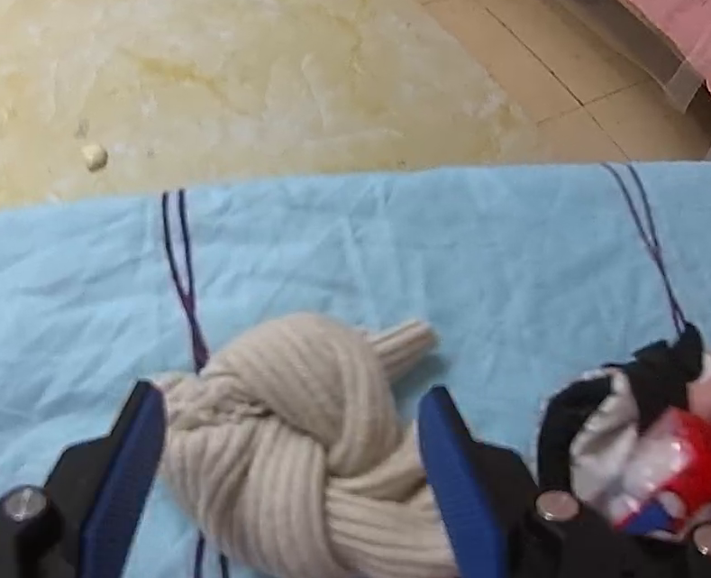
Which one is less deep in the scene, the beige knotted sock at pixel x=309, y=474 or the blue cloth at pixel x=30, y=330?
Answer:
The beige knotted sock.
Has pixel x=470, y=110 got more than 240 cm of space between it and the camera? Yes or no?
Answer:
No.
Given pixel x=162, y=76 and pixel x=338, y=298, return the one closer to the camera.
Answer:
Pixel x=338, y=298.
Estimate, in the real 3D scene, the distance from pixel x=515, y=385 to the blue cloth at pixel x=30, y=330. Answer in centimeters.
Answer:
17.9 cm.
Which one is farther, camera-wise: pixel x=102, y=168 or pixel x=662, y=333?
Answer:
Pixel x=102, y=168.
How far is it from the beige knotted sock at pixel x=309, y=474 over to pixel x=102, y=168 (centimeters)?
Answer:
113.2 cm.
